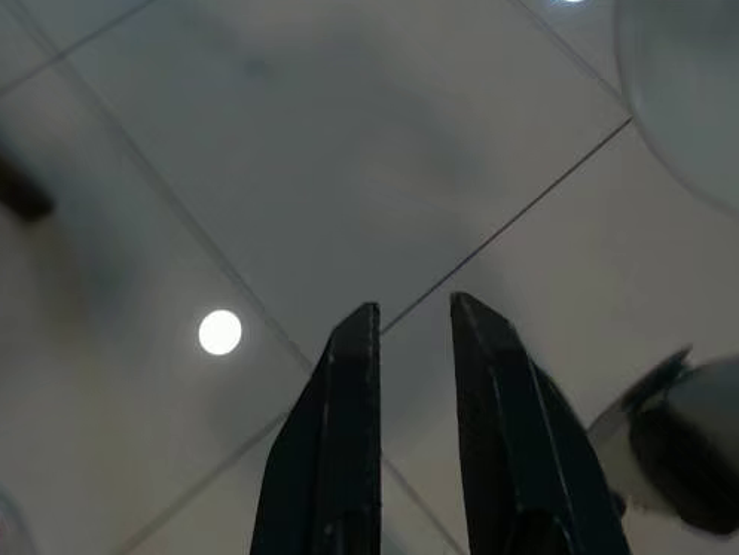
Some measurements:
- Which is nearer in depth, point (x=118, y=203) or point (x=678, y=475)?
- point (x=678, y=475)
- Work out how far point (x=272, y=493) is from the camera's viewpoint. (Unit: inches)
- 2.9 in
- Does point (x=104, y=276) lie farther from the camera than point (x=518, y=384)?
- yes
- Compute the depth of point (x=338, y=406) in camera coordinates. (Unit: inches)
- 3.2 in
